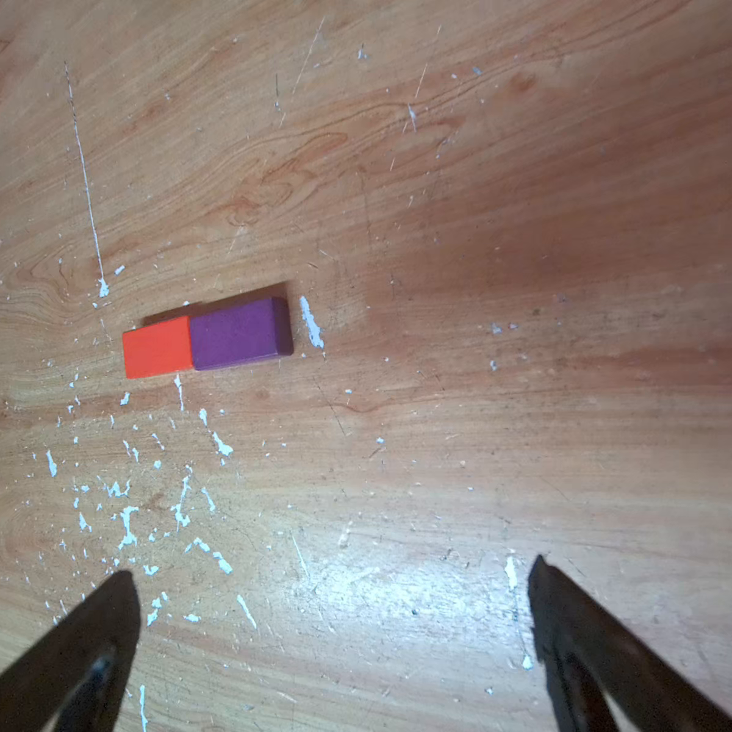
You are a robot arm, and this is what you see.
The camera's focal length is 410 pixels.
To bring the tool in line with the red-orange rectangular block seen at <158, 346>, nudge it left.
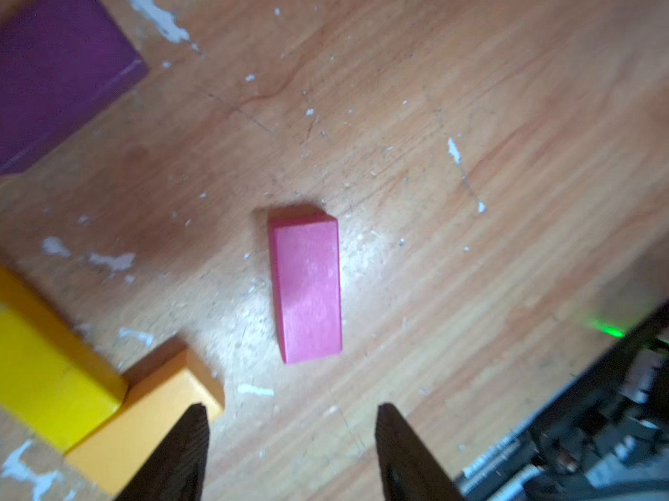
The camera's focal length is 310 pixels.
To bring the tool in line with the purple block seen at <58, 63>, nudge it left.
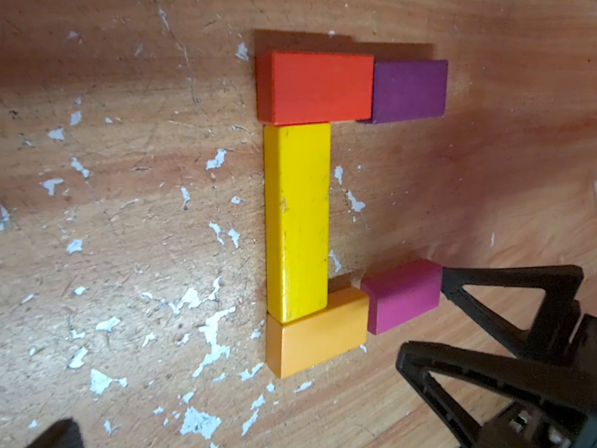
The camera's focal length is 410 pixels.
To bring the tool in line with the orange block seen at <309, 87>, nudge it right.
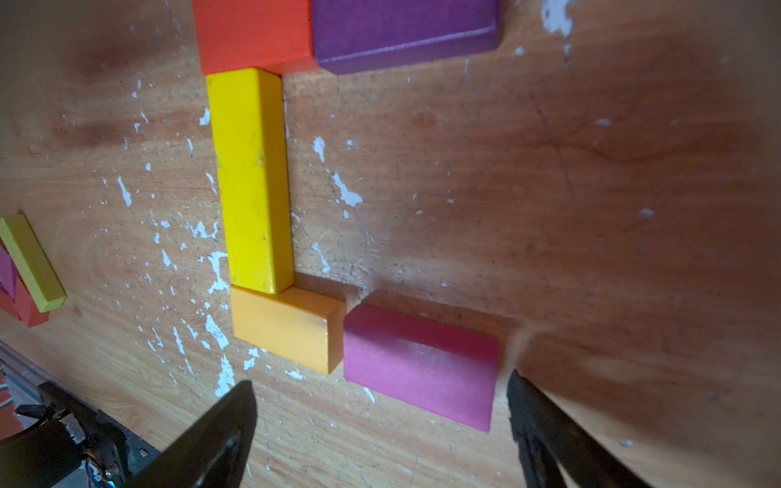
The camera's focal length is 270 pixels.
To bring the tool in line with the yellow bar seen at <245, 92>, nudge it left.
